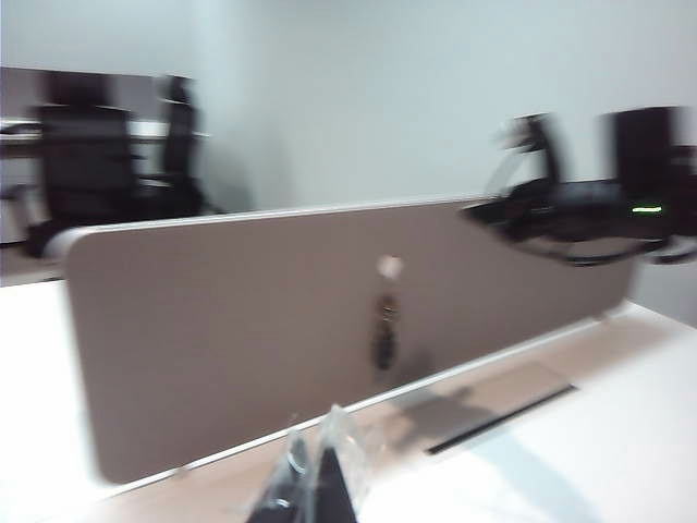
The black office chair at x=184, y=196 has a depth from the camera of 306.3cm.
